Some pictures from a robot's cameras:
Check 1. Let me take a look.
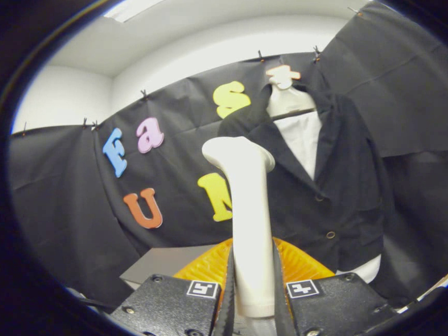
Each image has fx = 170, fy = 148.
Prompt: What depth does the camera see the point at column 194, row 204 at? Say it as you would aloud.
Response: Ninety-one centimetres.

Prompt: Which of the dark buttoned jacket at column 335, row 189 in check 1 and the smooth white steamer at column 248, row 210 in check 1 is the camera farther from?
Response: The dark buttoned jacket.

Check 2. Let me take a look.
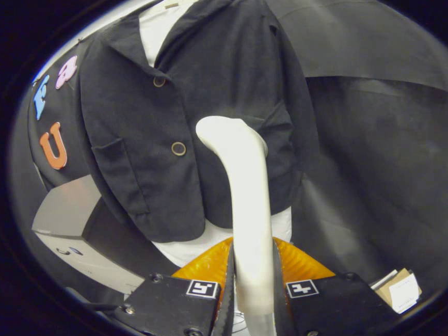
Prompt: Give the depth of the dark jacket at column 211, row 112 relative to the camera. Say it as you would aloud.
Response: Twenty-two centimetres.

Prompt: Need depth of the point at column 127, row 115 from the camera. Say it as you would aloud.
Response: Twenty centimetres.

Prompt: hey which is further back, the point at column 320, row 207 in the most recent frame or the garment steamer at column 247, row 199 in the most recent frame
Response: The point at column 320, row 207 in the most recent frame.

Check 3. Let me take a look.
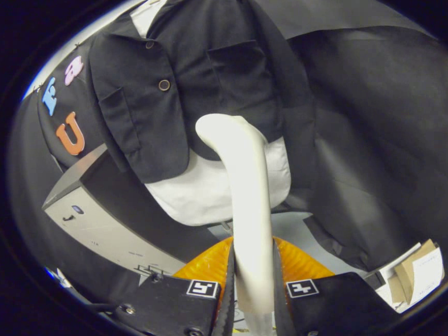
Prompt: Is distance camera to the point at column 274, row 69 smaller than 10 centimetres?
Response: No.

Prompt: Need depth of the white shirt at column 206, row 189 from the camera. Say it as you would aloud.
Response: Thirty-three centimetres.

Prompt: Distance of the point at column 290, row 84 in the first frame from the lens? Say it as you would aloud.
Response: Thirty-nine centimetres.

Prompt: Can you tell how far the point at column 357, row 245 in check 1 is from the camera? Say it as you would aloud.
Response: Twenty-eight centimetres.

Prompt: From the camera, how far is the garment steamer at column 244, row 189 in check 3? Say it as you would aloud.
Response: Fourteen centimetres.

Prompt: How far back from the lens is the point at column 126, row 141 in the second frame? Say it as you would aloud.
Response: Twenty-one centimetres.

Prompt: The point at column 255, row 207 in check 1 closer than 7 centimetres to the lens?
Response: No.

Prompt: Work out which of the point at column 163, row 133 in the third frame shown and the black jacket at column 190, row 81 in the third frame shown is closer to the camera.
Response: The black jacket at column 190, row 81 in the third frame shown.

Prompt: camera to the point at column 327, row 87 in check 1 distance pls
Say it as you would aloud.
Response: Seventy-four centimetres.

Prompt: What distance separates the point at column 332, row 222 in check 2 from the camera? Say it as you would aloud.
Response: Sixty-three centimetres.

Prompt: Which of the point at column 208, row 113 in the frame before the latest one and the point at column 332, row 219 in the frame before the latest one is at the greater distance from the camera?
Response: The point at column 332, row 219 in the frame before the latest one.

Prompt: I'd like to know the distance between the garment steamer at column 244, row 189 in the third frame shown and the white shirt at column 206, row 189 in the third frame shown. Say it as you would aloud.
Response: Twenty-one centimetres.

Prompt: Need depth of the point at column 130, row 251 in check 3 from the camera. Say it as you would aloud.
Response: Forty-three centimetres.

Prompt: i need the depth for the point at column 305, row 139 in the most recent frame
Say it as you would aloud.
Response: Seventy-two centimetres.

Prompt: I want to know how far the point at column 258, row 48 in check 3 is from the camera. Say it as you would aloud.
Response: Twenty-two centimetres.

